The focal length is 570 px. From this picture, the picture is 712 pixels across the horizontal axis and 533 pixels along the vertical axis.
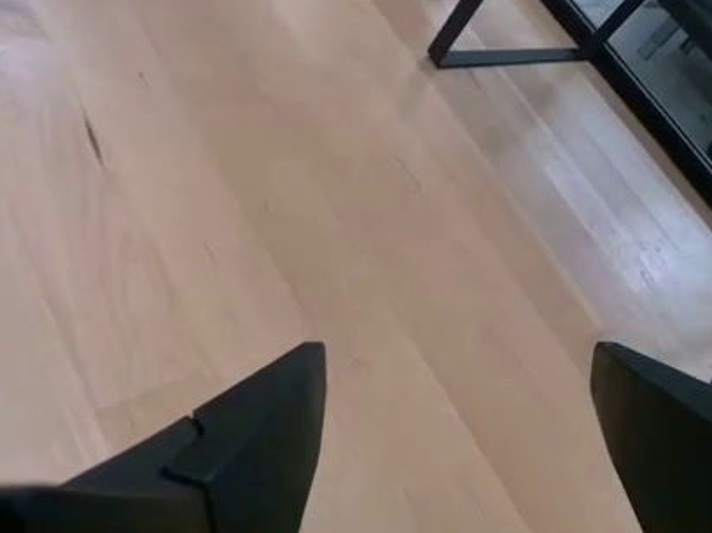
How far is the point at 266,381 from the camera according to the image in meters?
0.085

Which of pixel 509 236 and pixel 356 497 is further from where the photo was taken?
pixel 509 236

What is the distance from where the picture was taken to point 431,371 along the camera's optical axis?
281mm

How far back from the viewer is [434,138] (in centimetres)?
38.0

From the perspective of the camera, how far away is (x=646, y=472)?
8.3 centimetres

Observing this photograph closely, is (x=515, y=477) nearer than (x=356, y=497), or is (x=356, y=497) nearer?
(x=356, y=497)

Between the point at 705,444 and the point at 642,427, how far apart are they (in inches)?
0.61

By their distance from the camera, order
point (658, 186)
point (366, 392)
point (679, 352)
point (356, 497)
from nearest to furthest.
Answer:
point (356, 497) < point (366, 392) < point (679, 352) < point (658, 186)

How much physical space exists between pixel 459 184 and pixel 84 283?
225 millimetres

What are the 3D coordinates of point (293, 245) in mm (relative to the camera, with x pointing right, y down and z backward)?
(-30, -10, -289)

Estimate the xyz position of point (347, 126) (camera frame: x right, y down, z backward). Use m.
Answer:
(-0.004, -0.086, -0.352)

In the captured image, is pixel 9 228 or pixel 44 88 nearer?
pixel 9 228

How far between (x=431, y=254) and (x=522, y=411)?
0.326 feet

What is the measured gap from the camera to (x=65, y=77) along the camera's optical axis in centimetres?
28.9

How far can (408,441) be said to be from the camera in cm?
25.6

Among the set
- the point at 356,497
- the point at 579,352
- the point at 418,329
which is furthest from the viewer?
the point at 579,352

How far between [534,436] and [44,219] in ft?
0.810

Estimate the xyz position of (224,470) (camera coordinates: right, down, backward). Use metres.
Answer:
(-0.014, 0.022, -0.062)

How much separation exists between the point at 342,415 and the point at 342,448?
1.5cm

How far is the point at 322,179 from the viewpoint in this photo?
1.054 ft

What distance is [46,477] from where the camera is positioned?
0.652 feet

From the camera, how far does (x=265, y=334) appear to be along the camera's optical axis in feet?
0.844

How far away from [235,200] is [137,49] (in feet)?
0.342
